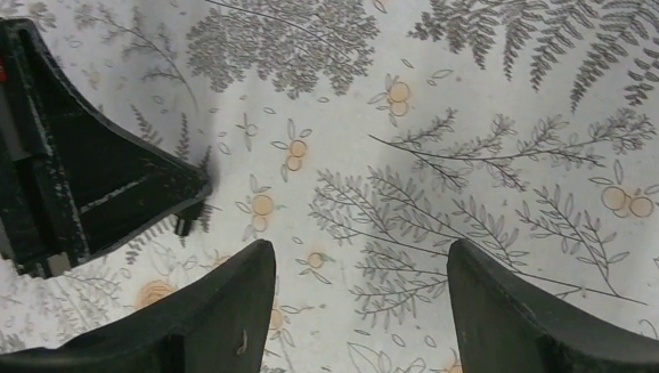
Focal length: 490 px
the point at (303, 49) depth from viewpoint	0.260 m.
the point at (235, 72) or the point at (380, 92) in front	The point at (380, 92).
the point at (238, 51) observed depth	0.279 m.
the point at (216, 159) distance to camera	0.284 m.
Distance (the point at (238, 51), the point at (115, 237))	0.119 m.
